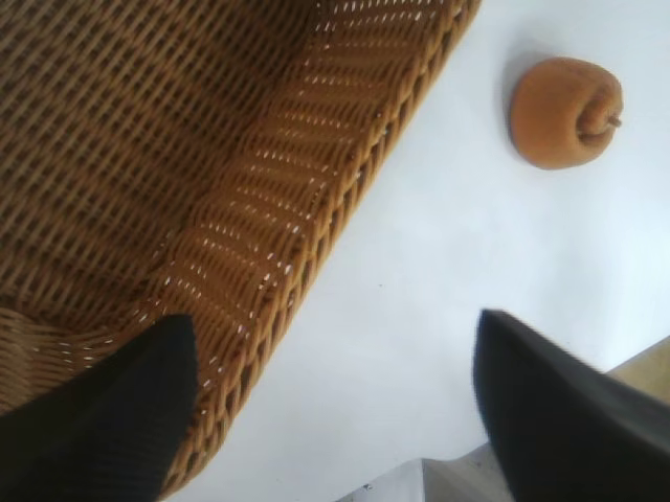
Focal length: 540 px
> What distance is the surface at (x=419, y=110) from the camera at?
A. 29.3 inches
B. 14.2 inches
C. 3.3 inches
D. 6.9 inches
B. 14.2 inches
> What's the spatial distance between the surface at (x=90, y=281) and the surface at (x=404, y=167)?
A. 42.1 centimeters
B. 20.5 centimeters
B. 20.5 centimeters
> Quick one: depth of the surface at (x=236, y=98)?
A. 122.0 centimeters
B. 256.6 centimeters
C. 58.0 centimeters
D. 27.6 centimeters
D. 27.6 centimeters
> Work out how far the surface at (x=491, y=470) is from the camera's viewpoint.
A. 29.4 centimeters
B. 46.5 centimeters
B. 46.5 centimeters
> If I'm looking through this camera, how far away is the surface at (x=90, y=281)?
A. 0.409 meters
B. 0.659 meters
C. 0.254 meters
C. 0.254 meters
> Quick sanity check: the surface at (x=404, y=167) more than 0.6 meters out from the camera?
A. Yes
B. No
B. No
